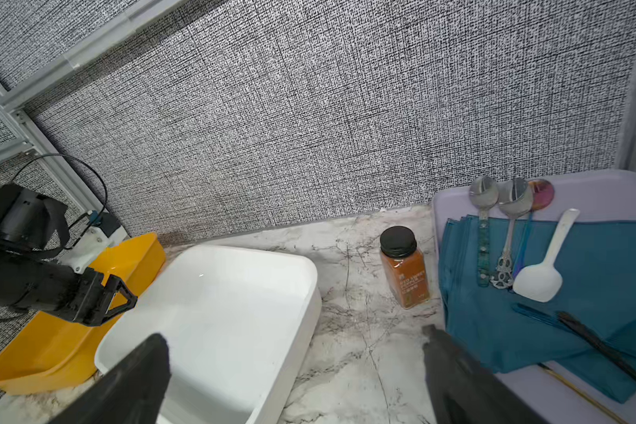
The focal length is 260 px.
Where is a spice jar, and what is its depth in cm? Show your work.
Pixel: (402, 258)
Edge pixels: (393, 226), (415, 304)
Size in the image = √((415 - 393)² + (304 - 226)²) = 81 px
Actual size ≈ 11.0 cm
Depth = focal length × actual size / size in the image = 260 × 11.0 / 81 = 35.3 cm
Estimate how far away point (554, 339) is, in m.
0.275
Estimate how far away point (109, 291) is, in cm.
37.4
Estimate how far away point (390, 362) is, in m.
0.330
